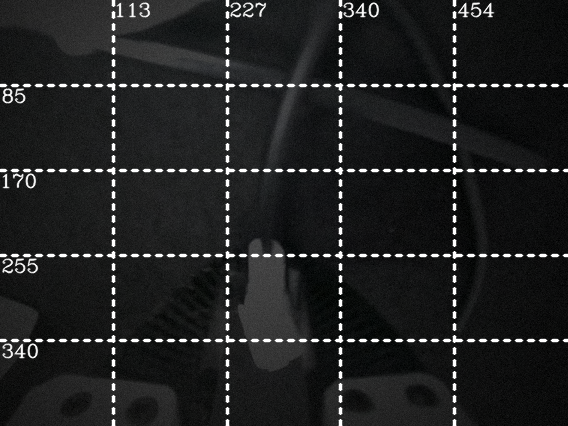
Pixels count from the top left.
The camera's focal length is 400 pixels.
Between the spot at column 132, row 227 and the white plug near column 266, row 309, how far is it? 4.6 cm
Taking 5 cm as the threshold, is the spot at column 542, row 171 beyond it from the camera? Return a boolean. true
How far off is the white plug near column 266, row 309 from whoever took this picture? 11.6 cm
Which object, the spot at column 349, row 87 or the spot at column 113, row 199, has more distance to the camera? the spot at column 113, row 199
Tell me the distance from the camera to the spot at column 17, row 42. 8.5 cm
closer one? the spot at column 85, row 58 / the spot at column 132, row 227 the spot at column 85, row 58
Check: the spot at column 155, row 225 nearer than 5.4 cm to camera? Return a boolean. false
